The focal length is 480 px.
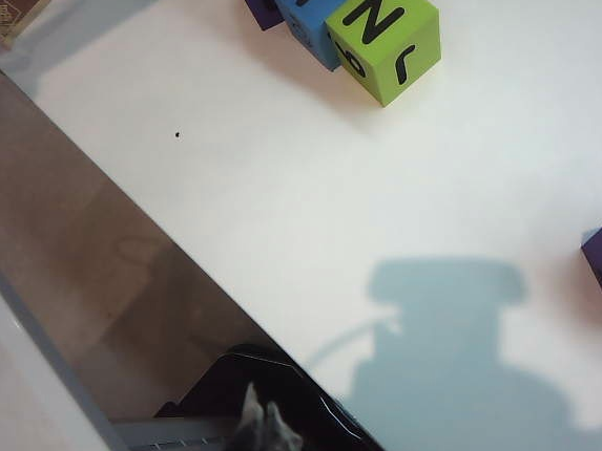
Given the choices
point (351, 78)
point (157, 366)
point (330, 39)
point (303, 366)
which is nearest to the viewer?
point (303, 366)

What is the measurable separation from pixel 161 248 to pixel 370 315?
1.017 meters

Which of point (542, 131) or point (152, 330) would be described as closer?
point (542, 131)

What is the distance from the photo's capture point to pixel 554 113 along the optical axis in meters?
0.297

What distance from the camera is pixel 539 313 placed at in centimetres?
27.0

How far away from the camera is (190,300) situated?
1168mm

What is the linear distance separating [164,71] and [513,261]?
306 millimetres

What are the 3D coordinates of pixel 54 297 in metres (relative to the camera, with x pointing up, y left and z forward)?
(-0.194, 0.663, 1.296)

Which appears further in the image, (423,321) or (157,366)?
(157,366)

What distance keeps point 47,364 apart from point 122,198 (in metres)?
0.982

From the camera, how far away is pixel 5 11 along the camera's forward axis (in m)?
0.450

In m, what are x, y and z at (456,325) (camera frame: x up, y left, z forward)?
(-0.059, -0.092, 0.282)

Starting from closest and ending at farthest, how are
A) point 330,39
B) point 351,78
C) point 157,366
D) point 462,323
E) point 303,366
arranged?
point 462,323, point 303,366, point 330,39, point 351,78, point 157,366

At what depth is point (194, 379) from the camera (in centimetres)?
111.6

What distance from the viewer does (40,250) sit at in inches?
53.27

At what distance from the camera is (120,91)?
0.411 meters

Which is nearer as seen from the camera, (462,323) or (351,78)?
(462,323)

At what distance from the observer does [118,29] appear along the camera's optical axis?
43.1 cm

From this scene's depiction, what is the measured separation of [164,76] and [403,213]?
233 millimetres

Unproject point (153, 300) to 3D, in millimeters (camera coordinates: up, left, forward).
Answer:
(-188, 368, 1200)

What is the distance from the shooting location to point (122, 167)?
38.9 centimetres

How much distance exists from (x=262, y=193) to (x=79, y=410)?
21.7 cm

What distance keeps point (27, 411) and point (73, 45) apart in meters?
0.317
